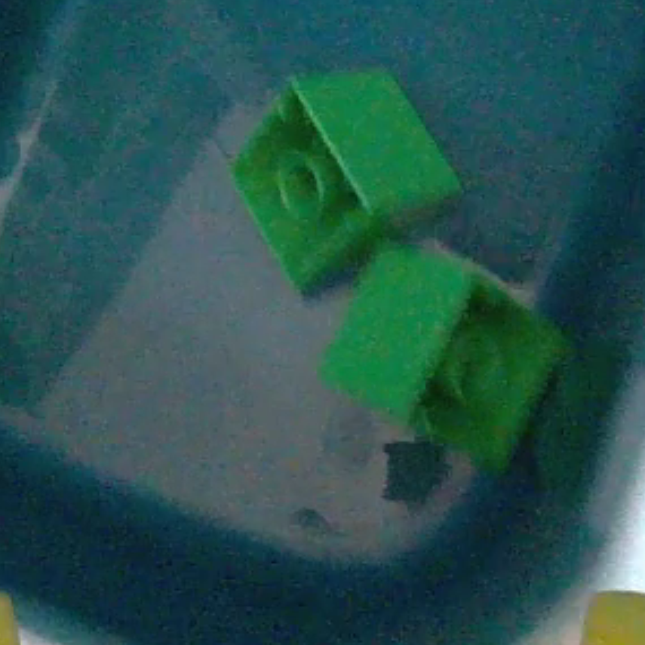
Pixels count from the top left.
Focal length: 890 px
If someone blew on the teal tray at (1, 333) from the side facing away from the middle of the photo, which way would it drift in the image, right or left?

right

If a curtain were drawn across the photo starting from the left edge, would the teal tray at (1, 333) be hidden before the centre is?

yes

